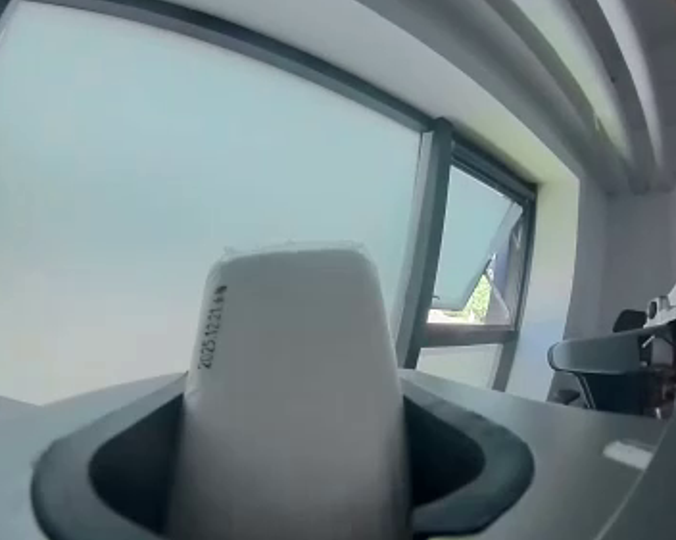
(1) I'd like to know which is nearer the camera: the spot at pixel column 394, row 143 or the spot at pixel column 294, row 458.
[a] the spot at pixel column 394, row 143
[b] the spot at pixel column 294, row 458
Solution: b
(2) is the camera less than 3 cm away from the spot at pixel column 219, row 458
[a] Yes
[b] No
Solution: b
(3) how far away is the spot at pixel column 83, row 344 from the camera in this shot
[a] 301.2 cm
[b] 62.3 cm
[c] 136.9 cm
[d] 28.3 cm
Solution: b
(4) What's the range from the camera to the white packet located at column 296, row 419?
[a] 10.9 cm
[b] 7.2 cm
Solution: b
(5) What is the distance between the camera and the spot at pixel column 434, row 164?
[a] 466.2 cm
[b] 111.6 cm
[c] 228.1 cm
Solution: b
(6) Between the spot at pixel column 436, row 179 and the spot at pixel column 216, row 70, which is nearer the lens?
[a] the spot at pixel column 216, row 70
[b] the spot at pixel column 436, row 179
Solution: a
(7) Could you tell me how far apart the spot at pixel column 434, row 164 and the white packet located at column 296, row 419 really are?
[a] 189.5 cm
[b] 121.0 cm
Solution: b
